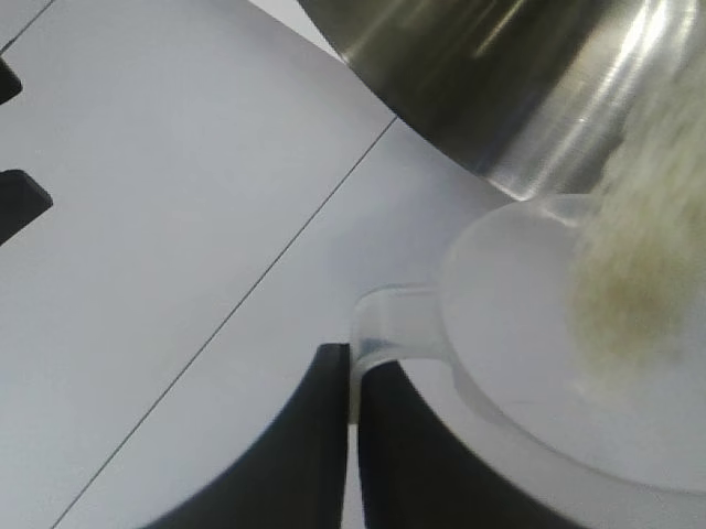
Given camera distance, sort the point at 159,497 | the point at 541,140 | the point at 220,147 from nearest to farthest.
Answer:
the point at 541,140 < the point at 159,497 < the point at 220,147

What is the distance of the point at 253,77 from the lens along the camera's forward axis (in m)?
0.586

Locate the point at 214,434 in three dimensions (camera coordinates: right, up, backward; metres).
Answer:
(-0.125, -0.159, -0.488)

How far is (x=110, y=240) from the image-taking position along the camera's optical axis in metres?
0.549

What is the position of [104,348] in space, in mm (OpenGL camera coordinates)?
(-233, -91, -518)

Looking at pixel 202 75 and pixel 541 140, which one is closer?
pixel 541 140

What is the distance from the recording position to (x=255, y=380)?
1.636 feet

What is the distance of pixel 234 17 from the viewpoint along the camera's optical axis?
0.610 m

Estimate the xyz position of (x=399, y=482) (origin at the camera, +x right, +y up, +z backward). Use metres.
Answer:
(0.005, -0.029, -0.070)

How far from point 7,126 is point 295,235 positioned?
1.103ft

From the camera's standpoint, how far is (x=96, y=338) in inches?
20.53

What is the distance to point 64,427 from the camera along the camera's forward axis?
50.1cm

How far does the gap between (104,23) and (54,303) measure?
0.312m

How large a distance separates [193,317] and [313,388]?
448mm

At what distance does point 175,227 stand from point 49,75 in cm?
23.7

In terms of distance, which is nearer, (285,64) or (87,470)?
(87,470)

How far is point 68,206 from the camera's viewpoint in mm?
564

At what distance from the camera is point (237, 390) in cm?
49.7

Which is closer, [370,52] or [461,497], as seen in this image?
[461,497]

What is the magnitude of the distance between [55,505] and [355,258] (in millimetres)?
330

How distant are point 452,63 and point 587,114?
0.199 feet

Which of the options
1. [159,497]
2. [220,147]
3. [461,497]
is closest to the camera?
[461,497]

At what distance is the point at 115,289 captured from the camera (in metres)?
0.534
